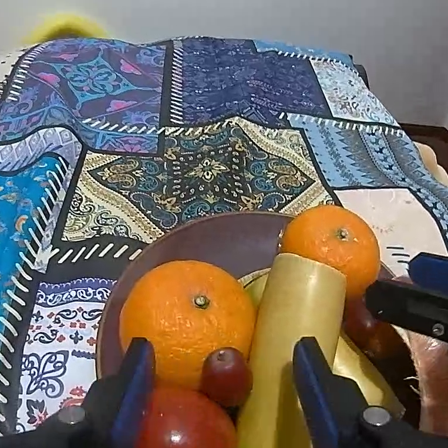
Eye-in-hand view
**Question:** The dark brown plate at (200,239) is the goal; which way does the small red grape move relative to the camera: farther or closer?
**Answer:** Farther.

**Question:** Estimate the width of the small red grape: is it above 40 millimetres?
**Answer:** No.

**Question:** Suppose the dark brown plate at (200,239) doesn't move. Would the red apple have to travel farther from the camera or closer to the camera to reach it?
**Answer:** Farther.

